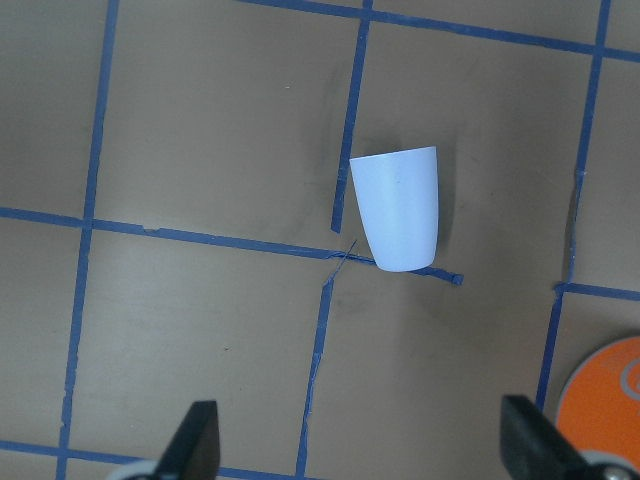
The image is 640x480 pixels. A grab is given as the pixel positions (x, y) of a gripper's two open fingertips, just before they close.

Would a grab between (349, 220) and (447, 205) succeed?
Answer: Yes

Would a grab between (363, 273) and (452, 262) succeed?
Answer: No

